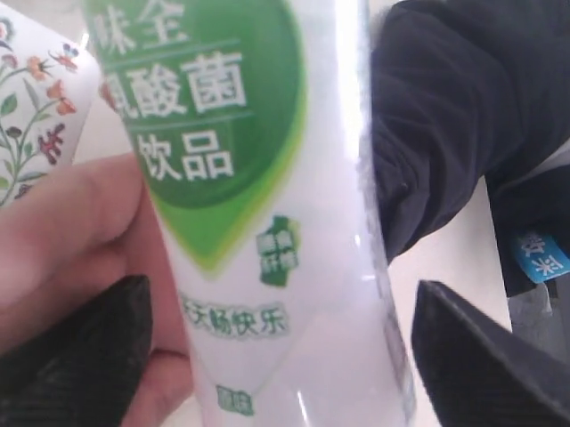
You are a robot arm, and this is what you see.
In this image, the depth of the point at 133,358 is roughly 0.105 m.
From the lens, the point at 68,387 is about 0.076 m away.
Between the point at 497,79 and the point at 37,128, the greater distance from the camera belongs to the point at 497,79.
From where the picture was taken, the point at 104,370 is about 0.091 m away.
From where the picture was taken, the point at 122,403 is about 0.101 m away.
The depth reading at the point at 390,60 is 0.319 m.
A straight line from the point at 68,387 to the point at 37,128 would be 0.089 m long.
